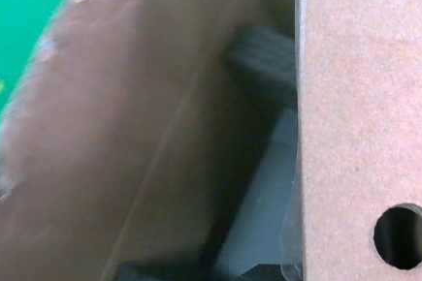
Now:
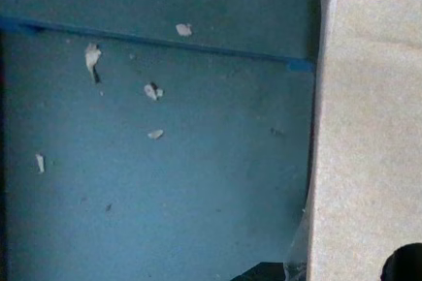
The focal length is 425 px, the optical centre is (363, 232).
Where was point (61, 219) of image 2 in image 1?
[256, 230]
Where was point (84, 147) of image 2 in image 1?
[281, 201]
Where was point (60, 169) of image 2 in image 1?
[266, 207]
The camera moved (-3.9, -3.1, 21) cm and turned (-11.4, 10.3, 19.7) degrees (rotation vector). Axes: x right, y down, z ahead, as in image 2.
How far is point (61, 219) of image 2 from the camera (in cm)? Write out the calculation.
Match in image 1: (256, 230)
Lens distortion: small
Without the rotation = (256, 230) rotated by (11.4, -10.3, -19.7) degrees = (160, 196)
Shift in x = 160 - 61 = 99 px
Pixels from centre = 160 - 363 = -203 px
Depth = (focal length * move right - pixels from centre * move ahead) / shift = (425 * (-3.9) - (-203) * 21) / 99 = (-1657.5 - (-4263)) / 99 = 2605.5 / 99 = 26.3 cm
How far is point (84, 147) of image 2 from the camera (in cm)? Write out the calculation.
Match in image 1: (281, 201)
Lens distortion: small
Without the rotation = (281, 201) rotated by (11.4, -10.3, -19.7) degrees = (174, 157)
Shift in x = 174 - 84 = 90 px
Pixels from centre = 174 - 363 = -189 px
Depth = (focal length * move right - pixels from centre * move ahead) / shift = (425 * (-3.9) - (-189) * 21) / 90 = (-1657.5 - (-3969)) / 90 = 2311.5 / 90 = 25.7 cm
